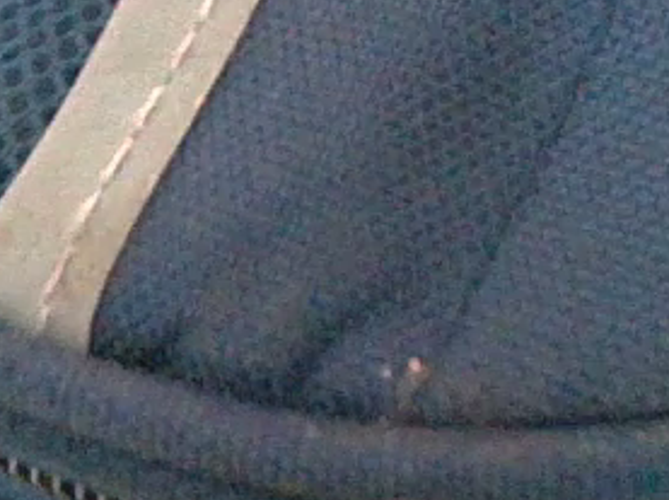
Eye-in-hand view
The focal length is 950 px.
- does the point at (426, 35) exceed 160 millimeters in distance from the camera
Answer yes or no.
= no
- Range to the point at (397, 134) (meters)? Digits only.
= 0.075
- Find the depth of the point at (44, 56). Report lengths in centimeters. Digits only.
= 7.5
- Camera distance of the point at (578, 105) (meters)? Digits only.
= 0.076
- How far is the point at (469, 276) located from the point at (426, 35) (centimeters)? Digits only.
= 1.9
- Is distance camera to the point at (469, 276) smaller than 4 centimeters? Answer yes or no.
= no
